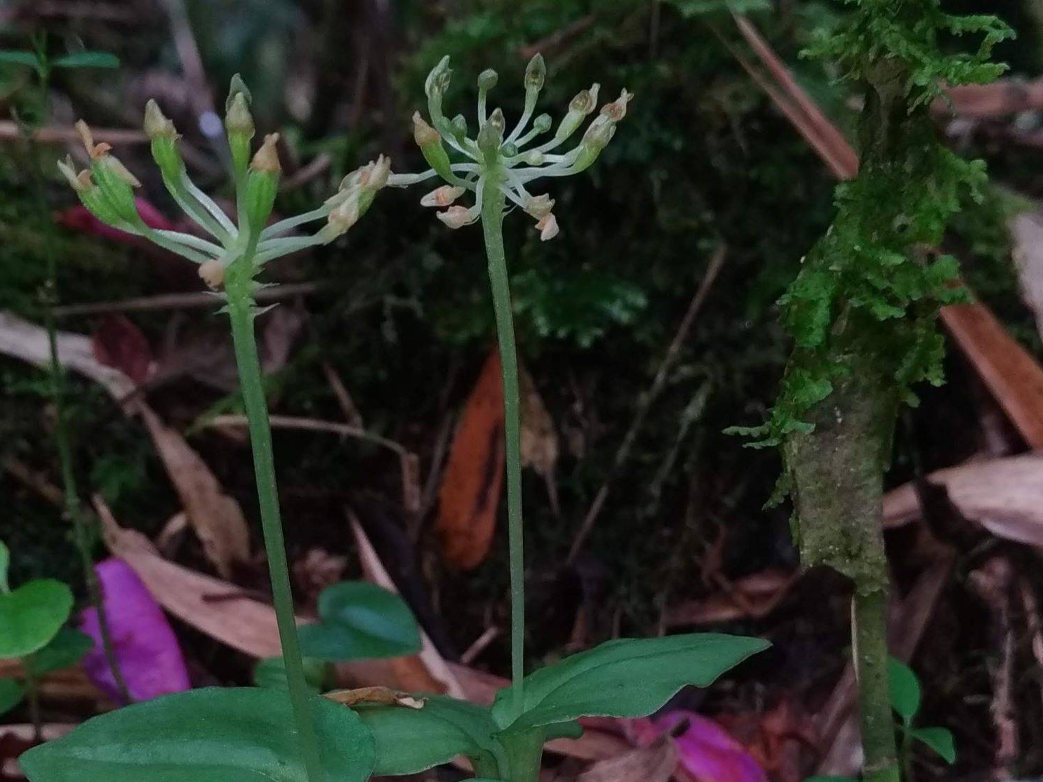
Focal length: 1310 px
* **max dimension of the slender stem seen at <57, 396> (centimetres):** 15
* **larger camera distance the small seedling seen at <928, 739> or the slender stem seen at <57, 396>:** slender stem
